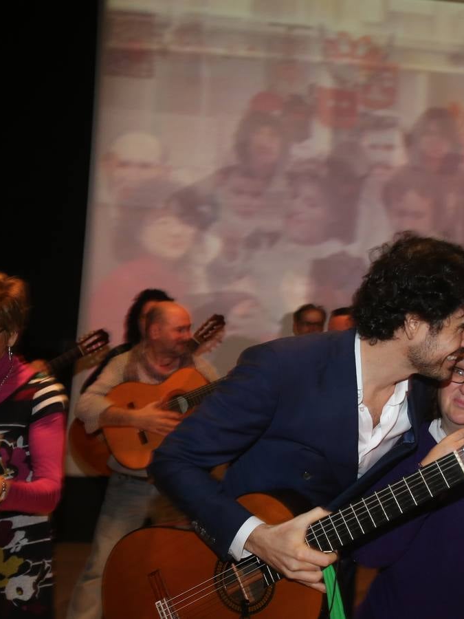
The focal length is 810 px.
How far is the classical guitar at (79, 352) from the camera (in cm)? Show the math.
Edges: (45, 368), (109, 334)
True size ≈ 43.0 cm
Size in pixels = √((109 − 45)² + (368 − 334)²) = 72 px
Depth = focal length × true size / size in pixels = 810 × 43.0 / 72 = 483.8 cm
